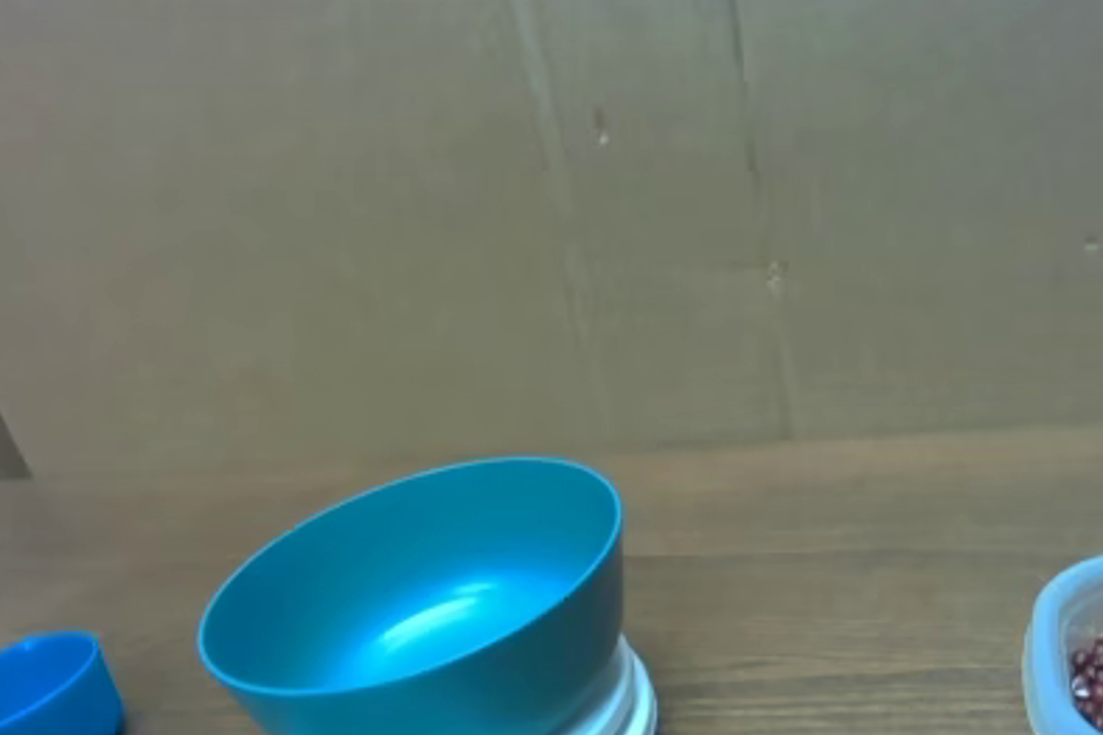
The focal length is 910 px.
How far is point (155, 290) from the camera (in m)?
0.775
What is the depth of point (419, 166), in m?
0.647
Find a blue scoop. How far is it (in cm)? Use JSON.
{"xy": [15, 725], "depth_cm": 41.4}
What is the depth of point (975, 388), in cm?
58.9
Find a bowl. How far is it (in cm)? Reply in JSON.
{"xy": [408, 635], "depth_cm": 41.9}
